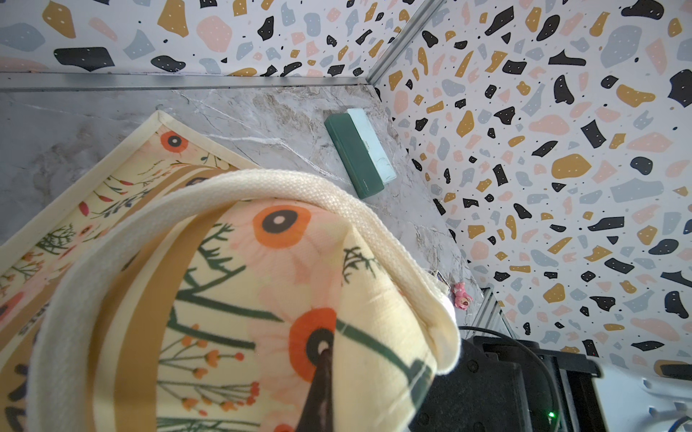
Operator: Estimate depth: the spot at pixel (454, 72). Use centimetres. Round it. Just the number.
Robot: 66
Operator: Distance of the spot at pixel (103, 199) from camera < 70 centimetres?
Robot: Yes
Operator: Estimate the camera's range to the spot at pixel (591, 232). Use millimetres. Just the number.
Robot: 604
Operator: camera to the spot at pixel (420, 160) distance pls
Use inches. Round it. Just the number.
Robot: 32
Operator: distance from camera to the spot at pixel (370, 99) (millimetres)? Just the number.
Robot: 705
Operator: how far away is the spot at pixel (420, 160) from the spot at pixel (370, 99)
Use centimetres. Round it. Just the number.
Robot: 25
